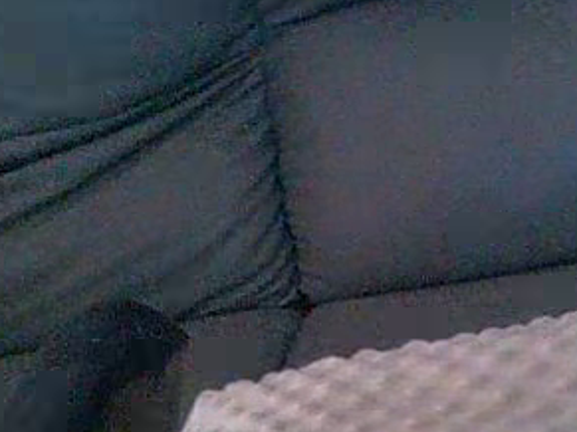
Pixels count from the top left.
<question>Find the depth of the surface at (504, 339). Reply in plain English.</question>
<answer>Estimated at 36.8 cm.</answer>
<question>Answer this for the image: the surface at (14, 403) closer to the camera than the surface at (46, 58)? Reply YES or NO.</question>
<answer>YES</answer>
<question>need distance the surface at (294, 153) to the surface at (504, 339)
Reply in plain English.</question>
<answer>Roughly 32.3 cm in a straight line.</answer>
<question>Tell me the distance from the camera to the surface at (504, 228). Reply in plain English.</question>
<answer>58.8 cm, roughly.</answer>
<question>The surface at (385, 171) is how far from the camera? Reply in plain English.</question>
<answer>It's 62.0 cm away.</answer>
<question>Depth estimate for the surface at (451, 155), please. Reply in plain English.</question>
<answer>That's 60.2 cm.</answer>
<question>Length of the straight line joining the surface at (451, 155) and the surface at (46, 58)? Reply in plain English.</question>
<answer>I'd say 31.1 cm.</answer>
